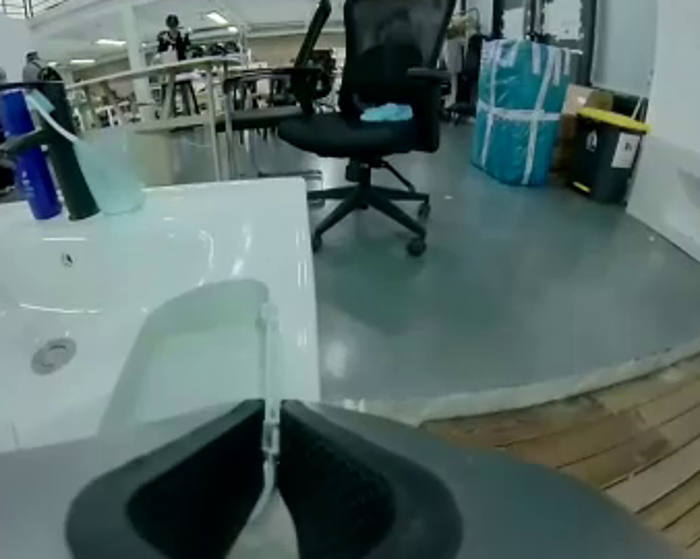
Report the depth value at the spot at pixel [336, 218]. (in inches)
45.7
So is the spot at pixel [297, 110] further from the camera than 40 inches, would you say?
Yes.
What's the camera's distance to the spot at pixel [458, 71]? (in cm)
353.7
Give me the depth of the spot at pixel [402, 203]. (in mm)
1529
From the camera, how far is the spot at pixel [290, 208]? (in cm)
33.4
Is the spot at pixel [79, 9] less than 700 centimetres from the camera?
Yes.
